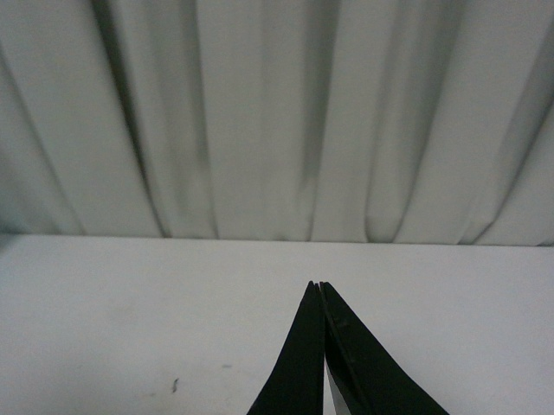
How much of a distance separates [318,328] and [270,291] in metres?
0.382

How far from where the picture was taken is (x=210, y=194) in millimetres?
486

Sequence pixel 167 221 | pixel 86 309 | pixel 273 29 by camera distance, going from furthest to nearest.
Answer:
1. pixel 167 221
2. pixel 86 309
3. pixel 273 29

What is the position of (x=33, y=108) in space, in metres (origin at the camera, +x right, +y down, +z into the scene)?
(-0.290, -0.123, 0.406)

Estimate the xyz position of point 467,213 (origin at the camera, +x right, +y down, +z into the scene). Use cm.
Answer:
(26.0, 0.3, 47.0)

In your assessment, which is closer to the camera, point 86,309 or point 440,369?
point 440,369

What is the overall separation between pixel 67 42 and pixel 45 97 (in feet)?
0.249

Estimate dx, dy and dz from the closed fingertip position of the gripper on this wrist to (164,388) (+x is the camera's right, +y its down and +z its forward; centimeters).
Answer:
(-12.2, 15.6, 24.5)

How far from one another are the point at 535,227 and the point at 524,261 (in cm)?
5.1

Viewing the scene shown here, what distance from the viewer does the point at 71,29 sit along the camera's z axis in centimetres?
35.2

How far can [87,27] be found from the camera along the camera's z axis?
0.355m

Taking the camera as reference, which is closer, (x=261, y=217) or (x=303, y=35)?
(x=303, y=35)

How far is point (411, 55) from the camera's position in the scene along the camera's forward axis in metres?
0.364

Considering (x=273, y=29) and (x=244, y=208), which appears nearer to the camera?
(x=273, y=29)

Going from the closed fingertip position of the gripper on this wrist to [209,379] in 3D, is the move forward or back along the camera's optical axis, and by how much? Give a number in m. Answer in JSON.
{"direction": "forward", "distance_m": 0.252}

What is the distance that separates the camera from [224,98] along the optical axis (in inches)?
14.97

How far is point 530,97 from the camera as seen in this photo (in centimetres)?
38.3

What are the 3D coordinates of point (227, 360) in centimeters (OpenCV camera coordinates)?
(-5.4, 16.1, 37.0)

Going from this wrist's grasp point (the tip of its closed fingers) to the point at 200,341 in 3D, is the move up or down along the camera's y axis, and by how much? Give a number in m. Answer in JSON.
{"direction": "down", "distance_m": 0.125}

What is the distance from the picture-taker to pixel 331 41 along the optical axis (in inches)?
14.24

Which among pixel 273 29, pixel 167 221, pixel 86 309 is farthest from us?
pixel 167 221

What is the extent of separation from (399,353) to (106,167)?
428 mm

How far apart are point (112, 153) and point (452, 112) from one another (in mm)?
413

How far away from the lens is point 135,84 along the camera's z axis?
0.376 meters

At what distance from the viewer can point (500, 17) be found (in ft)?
1.046

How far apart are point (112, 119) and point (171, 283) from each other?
0.222m

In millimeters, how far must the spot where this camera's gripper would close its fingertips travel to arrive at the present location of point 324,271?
392
